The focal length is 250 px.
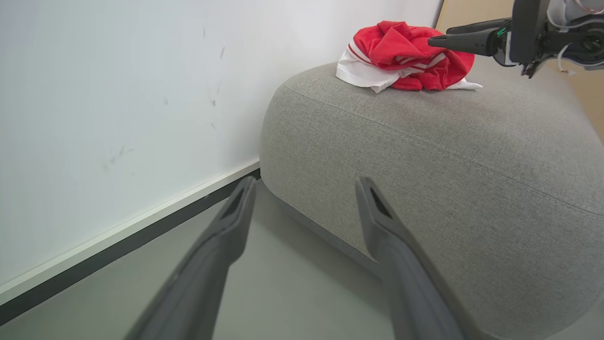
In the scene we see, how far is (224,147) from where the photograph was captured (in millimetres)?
573

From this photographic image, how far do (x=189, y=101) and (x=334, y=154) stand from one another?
28.9cm

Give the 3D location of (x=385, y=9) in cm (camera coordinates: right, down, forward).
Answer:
(29.2, -55.7, 86.0)

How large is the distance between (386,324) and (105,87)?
1.936 feet

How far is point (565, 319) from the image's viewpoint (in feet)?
0.906

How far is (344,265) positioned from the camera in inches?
20.37

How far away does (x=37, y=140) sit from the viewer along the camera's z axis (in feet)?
1.037

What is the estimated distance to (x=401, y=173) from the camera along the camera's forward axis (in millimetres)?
336

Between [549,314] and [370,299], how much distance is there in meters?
0.264

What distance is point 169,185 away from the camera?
0.505 m

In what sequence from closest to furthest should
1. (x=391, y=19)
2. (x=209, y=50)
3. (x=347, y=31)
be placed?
1. (x=209, y=50)
2. (x=347, y=31)
3. (x=391, y=19)

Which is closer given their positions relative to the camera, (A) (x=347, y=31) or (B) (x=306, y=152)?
(B) (x=306, y=152)

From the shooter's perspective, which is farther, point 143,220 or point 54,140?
point 143,220

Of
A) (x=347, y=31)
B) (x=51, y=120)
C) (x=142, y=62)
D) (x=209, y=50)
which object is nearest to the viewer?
(x=51, y=120)

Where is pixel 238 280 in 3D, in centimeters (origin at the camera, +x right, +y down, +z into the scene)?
(-11.9, 21.1, 46.8)

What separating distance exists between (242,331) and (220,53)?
494 mm

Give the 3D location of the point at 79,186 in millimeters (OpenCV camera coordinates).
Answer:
(-345, 25, 377)

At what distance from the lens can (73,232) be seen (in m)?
0.395

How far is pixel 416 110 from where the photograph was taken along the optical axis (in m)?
0.355

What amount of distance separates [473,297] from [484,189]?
154 millimetres

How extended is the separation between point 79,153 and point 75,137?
2.6cm

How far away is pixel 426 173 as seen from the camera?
321 millimetres
